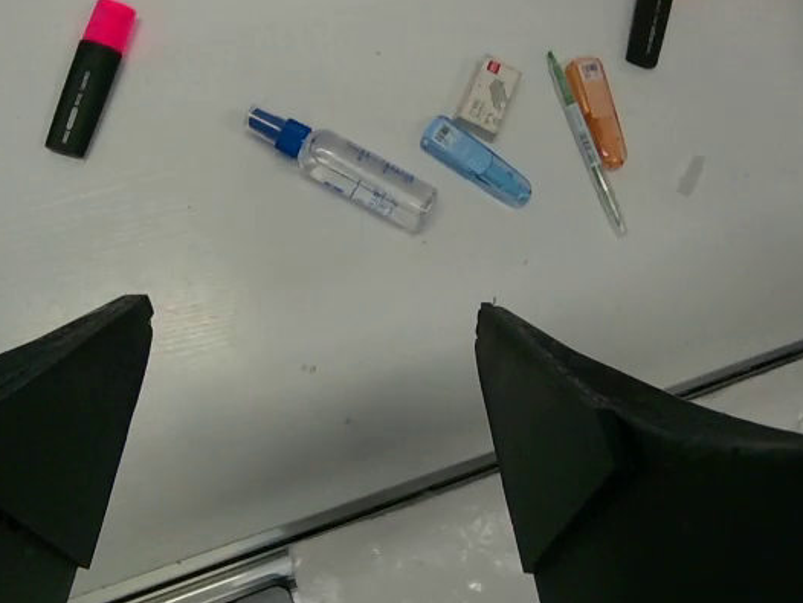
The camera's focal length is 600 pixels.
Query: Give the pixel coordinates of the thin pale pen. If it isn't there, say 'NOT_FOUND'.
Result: x=585, y=142
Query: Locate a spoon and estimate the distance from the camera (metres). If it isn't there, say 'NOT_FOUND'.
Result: NOT_FOUND
